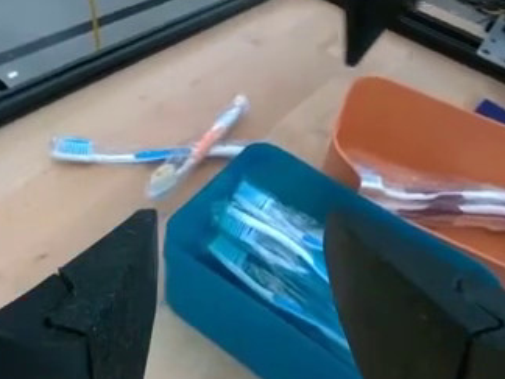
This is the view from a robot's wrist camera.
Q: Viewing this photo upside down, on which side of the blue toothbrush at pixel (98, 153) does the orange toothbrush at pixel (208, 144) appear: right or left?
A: Left
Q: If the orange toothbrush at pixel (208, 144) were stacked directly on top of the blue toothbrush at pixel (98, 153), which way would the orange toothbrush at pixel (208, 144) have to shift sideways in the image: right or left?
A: Left
